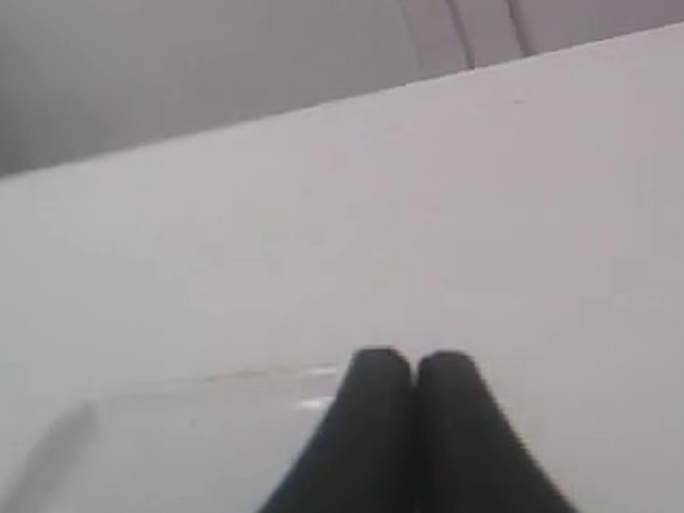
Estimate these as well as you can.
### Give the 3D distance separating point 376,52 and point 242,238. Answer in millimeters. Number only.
612

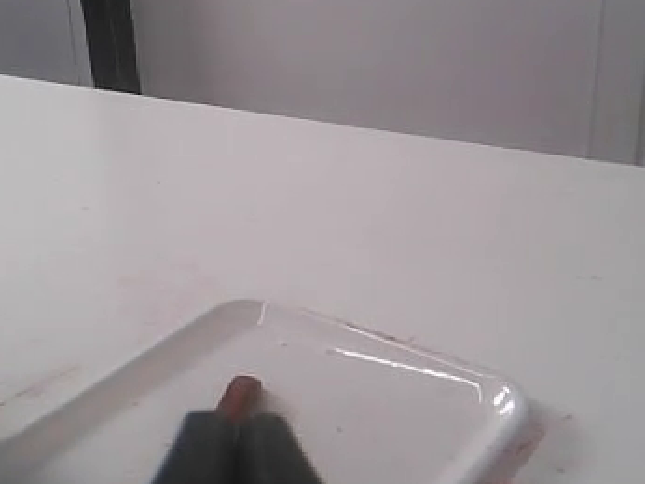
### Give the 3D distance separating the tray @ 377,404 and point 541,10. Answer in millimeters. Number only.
820

